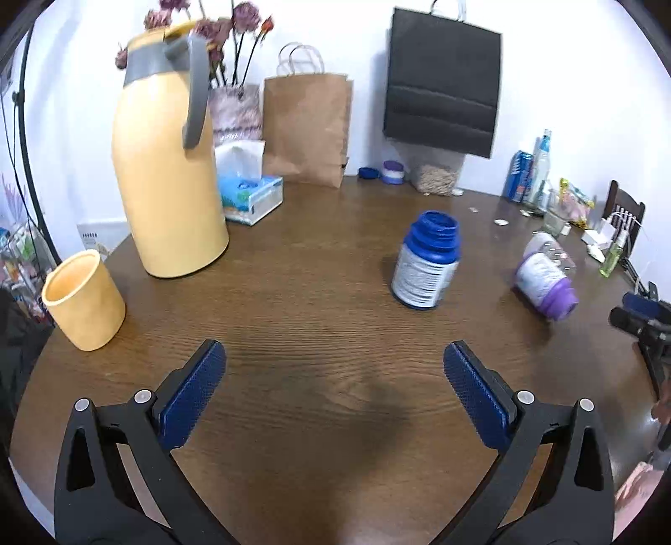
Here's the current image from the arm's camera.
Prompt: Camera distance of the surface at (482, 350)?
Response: Roughly 23.0 centimetres

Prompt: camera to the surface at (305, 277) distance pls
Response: Roughly 30.9 centimetres

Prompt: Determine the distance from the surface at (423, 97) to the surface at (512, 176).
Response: Roughly 40.5 centimetres

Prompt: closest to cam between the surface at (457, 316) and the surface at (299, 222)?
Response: The surface at (457, 316)

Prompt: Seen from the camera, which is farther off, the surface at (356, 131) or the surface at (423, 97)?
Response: The surface at (356, 131)

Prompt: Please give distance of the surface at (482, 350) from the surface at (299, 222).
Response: Roughly 32.5 centimetres

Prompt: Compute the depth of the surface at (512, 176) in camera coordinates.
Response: Roughly 60.5 centimetres

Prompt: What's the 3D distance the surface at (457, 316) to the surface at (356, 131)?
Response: Roughly 51.2 centimetres

